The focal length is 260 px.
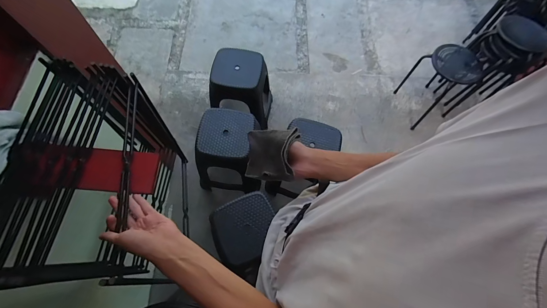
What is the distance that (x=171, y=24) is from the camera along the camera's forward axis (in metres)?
2.435

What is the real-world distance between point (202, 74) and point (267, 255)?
171.4 centimetres

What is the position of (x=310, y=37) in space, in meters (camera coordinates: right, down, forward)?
(0.341, -1.064, 2.347)

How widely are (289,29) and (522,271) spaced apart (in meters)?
2.601

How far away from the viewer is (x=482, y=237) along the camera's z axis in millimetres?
174

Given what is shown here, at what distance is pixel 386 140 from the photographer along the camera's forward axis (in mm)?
1820

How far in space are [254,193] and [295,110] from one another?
0.856 m

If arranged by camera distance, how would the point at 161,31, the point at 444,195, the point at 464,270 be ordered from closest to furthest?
1. the point at 464,270
2. the point at 444,195
3. the point at 161,31

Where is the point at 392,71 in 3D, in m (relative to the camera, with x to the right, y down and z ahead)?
(1.036, -0.720, 2.233)

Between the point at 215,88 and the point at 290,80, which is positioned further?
the point at 290,80

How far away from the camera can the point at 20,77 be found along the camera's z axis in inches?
26.44

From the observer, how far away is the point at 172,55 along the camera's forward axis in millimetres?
2310

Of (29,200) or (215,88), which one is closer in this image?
(29,200)

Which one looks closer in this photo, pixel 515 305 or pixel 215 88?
pixel 515 305

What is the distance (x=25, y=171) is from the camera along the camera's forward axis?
0.522 metres

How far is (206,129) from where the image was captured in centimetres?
125.9

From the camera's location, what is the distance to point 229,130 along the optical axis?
1265 millimetres

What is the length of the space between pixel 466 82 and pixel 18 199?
6.664 ft

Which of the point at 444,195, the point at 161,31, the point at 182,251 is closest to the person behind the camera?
the point at 444,195

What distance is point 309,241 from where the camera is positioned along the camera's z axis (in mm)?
383

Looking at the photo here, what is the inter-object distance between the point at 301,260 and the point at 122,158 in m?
0.410

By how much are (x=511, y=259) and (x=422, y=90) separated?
6.989 feet

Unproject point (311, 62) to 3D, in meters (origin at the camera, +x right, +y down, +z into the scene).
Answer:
(0.331, -0.804, 2.251)
